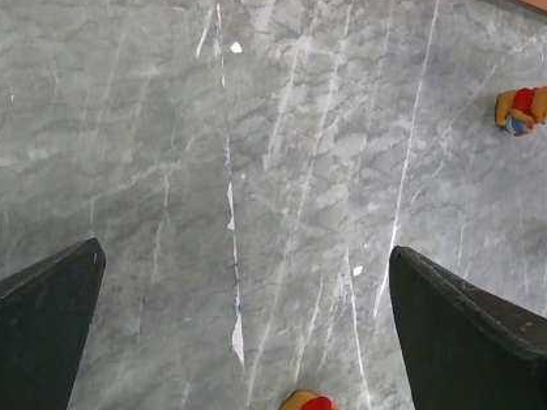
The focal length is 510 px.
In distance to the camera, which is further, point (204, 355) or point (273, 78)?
point (273, 78)

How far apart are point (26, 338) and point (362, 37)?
254 millimetres

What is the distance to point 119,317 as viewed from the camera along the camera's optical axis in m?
0.209

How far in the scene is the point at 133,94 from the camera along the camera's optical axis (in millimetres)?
212

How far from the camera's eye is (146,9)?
0.214 meters

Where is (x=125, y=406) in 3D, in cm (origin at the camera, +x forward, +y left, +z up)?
(21.2, 6.1, -8.4)

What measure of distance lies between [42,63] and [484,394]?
7.13 inches

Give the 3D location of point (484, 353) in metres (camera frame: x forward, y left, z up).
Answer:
(0.084, -0.035, -0.024)

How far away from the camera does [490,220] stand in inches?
15.42

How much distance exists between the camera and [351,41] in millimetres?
294

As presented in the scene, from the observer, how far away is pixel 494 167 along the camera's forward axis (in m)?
0.395

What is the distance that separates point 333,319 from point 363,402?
59 mm

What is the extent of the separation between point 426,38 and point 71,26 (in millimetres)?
235

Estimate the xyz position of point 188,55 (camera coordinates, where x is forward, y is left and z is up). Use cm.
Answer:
(22.7, 3.8, 6.7)

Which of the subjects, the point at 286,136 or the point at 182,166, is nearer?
the point at 182,166

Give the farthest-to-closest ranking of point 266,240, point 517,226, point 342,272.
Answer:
1. point 517,226
2. point 342,272
3. point 266,240

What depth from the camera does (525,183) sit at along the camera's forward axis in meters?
0.428

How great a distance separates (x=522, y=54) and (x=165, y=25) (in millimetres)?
328

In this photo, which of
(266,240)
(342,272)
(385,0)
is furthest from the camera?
(385,0)

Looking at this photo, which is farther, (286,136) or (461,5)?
(461,5)

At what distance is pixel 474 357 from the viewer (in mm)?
88

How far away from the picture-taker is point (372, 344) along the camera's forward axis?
308 mm

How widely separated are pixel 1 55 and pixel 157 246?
0.311ft
